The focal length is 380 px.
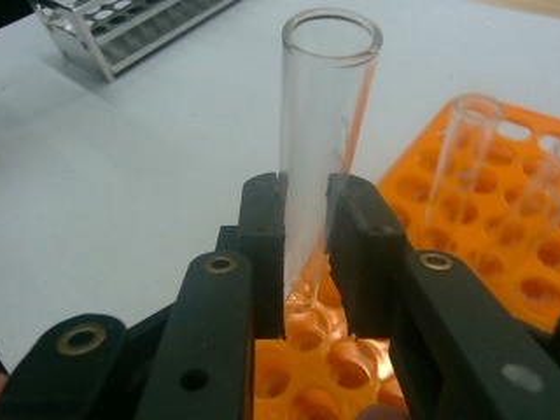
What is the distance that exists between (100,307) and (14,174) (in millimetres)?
166

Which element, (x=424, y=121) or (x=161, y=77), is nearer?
(x=424, y=121)

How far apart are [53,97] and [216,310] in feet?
1.319

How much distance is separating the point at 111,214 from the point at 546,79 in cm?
35.2

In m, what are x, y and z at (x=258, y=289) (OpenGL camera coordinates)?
(-0.005, -0.017, -0.082)

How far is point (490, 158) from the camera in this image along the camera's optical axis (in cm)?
19.9

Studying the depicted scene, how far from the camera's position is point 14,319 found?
22.7cm

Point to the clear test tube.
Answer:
(326, 130)

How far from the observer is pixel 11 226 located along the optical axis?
0.275 m

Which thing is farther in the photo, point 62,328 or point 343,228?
point 343,228

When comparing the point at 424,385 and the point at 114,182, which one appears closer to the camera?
the point at 424,385

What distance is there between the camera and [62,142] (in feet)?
1.077

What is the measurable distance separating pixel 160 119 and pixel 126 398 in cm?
30.3

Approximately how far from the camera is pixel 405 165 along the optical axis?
0.658ft

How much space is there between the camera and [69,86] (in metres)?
0.383

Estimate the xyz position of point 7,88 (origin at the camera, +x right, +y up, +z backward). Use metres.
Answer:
(-0.288, 0.129, -0.396)

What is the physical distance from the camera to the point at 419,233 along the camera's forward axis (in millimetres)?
175

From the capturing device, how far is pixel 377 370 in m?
0.142
